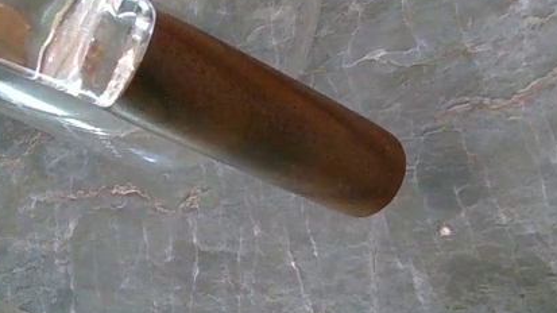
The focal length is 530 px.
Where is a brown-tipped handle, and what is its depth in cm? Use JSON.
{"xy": [198, 93], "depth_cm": 8.8}
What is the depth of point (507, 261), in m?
0.14
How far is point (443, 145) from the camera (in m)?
0.15
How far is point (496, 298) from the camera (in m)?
0.14
